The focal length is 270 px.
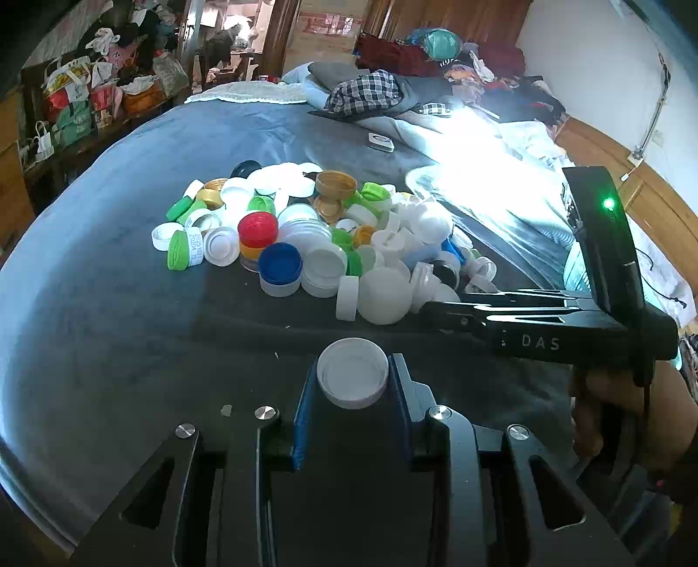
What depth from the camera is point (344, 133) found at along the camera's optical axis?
54.5 centimetres

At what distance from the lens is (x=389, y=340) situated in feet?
0.577

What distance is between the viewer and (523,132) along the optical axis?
3.410ft

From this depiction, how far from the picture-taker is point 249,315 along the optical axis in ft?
0.534

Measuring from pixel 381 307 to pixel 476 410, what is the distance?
0.317 feet

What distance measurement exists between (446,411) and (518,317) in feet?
0.249

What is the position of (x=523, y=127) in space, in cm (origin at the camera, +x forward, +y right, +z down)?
(103.9, 97.1, -93.6)

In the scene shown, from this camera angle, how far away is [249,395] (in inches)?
5.07

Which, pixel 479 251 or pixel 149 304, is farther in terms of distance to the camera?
pixel 479 251

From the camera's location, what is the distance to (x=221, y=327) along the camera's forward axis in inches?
5.93

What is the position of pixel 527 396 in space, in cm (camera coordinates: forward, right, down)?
(17.0, 14.3, 8.2)

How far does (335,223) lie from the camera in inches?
9.40

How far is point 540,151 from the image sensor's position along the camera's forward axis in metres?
0.929

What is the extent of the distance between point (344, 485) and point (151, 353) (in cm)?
13.1

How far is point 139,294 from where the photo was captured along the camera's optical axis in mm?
147

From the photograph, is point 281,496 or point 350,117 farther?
point 350,117

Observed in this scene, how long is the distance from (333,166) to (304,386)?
36.7 centimetres

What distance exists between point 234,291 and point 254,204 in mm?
91

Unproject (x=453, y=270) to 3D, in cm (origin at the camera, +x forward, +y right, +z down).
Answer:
(21.7, 8.9, -2.1)

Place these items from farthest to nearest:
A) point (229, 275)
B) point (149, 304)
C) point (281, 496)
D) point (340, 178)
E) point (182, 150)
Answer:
1. point (182, 150)
2. point (340, 178)
3. point (229, 275)
4. point (149, 304)
5. point (281, 496)

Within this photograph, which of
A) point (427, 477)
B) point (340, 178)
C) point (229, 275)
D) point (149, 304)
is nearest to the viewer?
point (427, 477)

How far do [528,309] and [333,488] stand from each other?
146 mm
